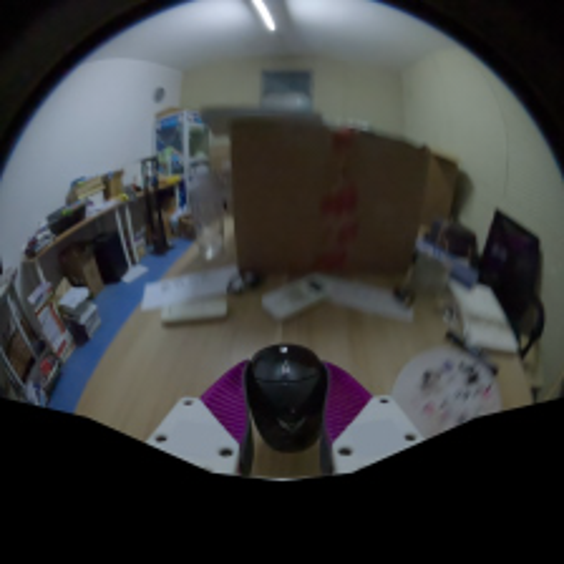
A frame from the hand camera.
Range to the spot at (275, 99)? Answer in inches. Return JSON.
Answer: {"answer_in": 106.5}
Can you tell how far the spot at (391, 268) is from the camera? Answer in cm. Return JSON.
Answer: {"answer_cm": 48.8}
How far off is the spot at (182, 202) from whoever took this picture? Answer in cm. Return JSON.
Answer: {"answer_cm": 280.3}
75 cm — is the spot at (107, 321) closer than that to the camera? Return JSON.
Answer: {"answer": false}
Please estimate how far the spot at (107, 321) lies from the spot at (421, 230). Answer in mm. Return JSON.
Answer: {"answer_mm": 2844}
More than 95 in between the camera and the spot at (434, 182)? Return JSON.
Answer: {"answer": false}
